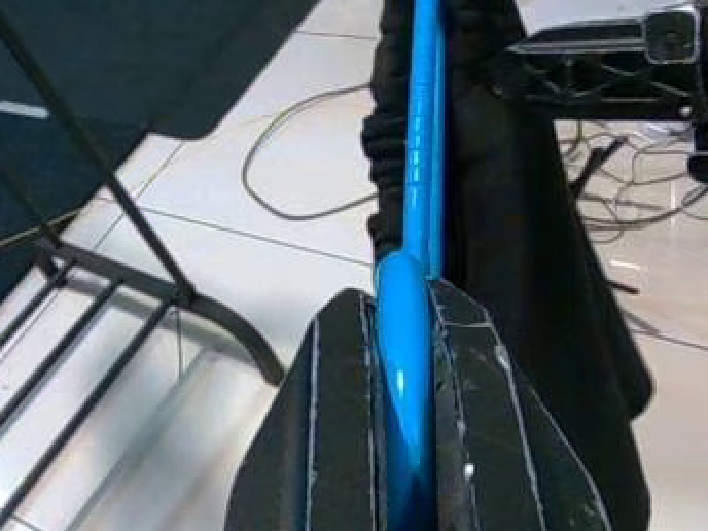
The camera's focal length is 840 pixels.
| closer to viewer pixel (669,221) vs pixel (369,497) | pixel (369,497) |
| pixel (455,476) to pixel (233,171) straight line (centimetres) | 137.0 |
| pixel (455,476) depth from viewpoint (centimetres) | 7.3 |
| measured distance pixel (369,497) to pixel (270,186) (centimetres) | 131.9 |
